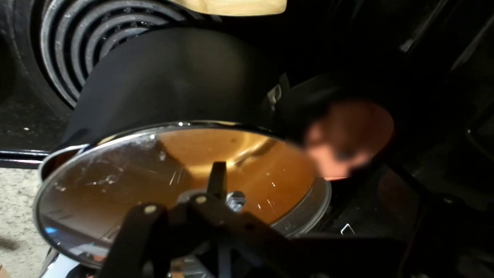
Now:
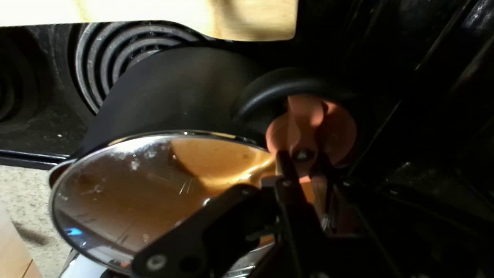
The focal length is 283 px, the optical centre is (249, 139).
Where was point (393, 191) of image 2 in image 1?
on the gripper
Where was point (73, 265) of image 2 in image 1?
[51, 268]
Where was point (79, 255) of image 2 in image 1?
[59, 255]
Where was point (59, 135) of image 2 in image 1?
[26, 128]
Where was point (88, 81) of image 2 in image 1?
[57, 65]
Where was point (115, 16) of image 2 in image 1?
out of view
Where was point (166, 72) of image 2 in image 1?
[151, 50]
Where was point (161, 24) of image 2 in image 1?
out of view
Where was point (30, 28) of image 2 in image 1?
out of view
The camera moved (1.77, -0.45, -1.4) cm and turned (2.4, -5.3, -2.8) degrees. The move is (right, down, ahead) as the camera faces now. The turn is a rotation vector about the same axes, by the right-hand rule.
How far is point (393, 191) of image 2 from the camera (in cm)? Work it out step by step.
In image 1: it moves with the camera, so can't triangulate
Estimated depth: about 11.9 cm
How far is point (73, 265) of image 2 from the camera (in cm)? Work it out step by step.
In image 1: (51, 268)
Lens distortion: small
Without the rotation = (51, 268) rotated by (-2.4, 5.3, 2.8) degrees = (79, 266)
Shift in x = 79 - 73 = 6 px, too small to triangulate
Estimated depth: about 39.8 cm
